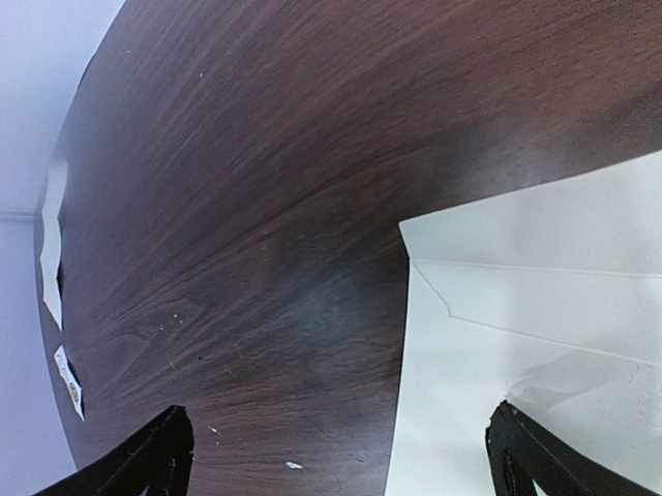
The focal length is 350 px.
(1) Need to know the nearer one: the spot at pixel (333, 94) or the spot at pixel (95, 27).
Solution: The spot at pixel (333, 94).
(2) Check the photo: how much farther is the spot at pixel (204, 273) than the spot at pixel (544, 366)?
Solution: 9.0 cm.
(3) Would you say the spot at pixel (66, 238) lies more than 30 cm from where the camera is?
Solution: Yes.
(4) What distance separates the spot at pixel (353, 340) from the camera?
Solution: 12.5 cm.
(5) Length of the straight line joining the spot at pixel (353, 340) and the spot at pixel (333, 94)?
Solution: 9.5 cm.
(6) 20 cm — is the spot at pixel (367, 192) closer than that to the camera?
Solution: Yes.
